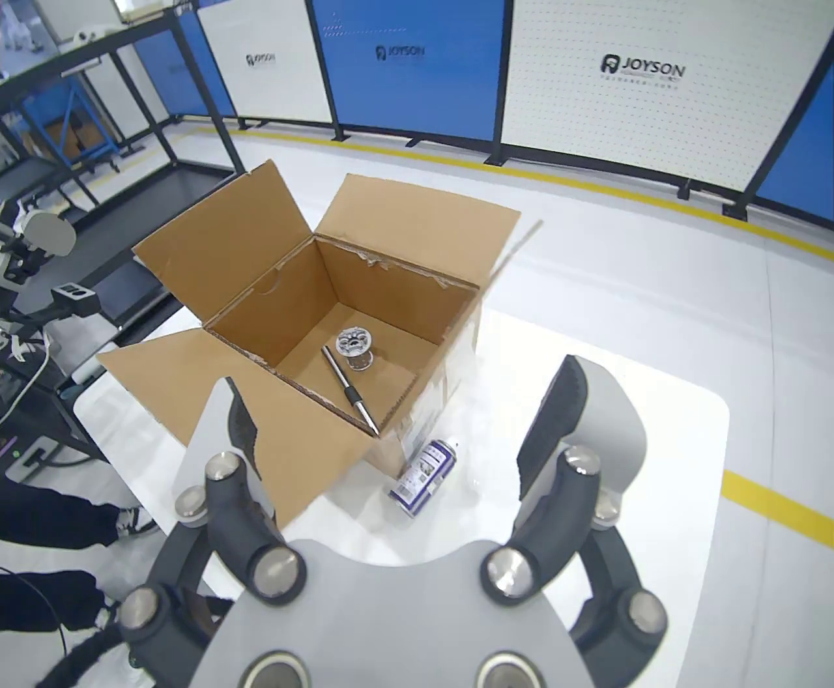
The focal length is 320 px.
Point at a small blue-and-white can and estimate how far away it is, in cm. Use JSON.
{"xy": [424, 473], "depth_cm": 39.1}
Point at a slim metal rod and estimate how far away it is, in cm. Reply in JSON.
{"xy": [349, 391], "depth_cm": 48.7}
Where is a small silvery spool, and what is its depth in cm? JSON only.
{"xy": [355, 344], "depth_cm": 50.4}
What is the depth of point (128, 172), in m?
2.831
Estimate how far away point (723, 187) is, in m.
1.657
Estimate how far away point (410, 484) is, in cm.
38.5
